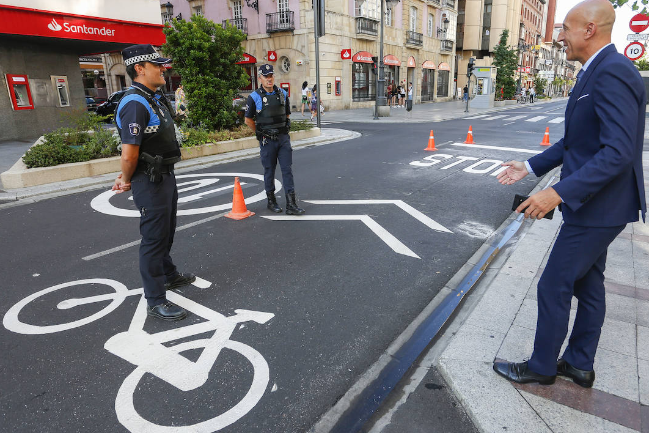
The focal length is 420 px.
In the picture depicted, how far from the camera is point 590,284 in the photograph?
2.46 metres

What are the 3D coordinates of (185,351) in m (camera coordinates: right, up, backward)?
(-1.03, -1.00, -3.26)

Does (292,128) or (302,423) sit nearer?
(302,423)

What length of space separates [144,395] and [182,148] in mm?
8754

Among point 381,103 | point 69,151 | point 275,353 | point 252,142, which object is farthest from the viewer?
point 381,103

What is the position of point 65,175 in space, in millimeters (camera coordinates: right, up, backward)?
(-5249, 846, -9020)

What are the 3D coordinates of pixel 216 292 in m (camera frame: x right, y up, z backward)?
(-1.03, -0.73, -4.18)

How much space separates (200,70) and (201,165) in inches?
118

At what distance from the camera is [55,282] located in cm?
450

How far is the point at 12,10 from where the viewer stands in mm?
12680

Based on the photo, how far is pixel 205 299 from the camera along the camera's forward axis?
405 cm

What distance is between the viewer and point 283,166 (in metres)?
6.45

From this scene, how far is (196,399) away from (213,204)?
4729 mm

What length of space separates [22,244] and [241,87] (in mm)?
8467

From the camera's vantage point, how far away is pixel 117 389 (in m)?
2.91

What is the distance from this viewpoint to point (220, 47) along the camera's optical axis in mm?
11861

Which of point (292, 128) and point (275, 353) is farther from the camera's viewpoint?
point (292, 128)

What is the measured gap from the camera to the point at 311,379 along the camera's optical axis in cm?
294

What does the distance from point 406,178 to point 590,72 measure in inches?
267

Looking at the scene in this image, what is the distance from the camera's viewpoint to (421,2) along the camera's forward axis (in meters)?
38.7

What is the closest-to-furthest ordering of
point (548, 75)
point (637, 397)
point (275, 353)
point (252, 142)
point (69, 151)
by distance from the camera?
point (637, 397) < point (275, 353) < point (69, 151) < point (252, 142) < point (548, 75)

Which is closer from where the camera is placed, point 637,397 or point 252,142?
point 637,397

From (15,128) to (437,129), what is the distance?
52.0 ft
